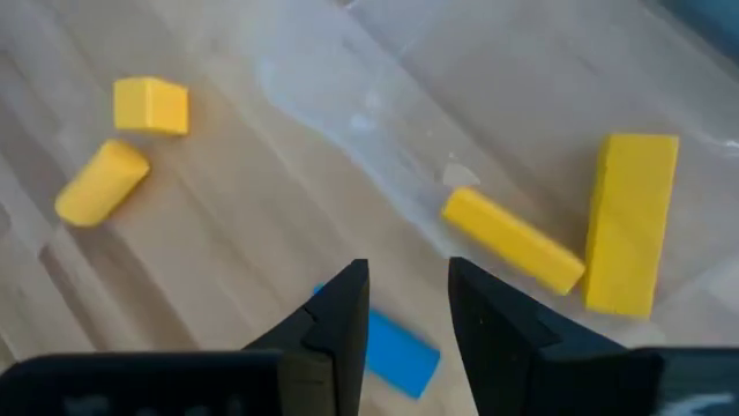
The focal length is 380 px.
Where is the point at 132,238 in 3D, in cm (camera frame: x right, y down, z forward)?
(-18.0, 2.2, 27.3)

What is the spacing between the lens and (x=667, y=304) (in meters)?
0.167

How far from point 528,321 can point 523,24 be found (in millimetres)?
161

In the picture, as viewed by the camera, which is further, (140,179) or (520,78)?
(140,179)

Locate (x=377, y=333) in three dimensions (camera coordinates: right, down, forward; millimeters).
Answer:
(0, 66, 199)

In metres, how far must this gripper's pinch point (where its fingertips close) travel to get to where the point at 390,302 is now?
0.107

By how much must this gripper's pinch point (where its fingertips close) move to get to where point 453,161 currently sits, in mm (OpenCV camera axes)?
(29, -43, 85)

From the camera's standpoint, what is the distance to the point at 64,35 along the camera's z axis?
0.283 metres

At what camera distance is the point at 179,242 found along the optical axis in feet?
0.846

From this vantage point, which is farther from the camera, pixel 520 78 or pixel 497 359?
pixel 520 78

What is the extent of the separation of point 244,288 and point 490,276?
192 millimetres

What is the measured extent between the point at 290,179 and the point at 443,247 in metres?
0.099

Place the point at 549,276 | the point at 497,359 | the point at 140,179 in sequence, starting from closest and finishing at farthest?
1. the point at 497,359
2. the point at 549,276
3. the point at 140,179

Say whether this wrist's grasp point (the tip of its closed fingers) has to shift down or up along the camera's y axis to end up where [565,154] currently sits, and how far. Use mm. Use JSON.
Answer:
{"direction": "up", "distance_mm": 44}

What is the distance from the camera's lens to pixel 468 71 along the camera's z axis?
0.189m

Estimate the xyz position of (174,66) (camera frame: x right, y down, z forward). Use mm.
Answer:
(-136, -96, 250)

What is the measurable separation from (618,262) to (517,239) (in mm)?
43

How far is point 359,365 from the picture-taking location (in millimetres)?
87

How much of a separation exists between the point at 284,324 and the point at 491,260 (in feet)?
0.472

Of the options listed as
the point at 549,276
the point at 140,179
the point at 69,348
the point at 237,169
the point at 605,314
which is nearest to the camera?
the point at 549,276

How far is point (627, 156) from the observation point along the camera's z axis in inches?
5.97

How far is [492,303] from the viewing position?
0.076 metres

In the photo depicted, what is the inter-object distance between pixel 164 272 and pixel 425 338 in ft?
0.619

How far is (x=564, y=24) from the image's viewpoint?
0.566ft

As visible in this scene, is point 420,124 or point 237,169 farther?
point 237,169

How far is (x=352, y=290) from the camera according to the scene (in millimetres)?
83

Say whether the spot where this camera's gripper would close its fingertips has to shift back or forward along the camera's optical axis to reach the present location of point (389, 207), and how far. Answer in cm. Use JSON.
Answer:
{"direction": "forward", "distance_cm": 9.8}
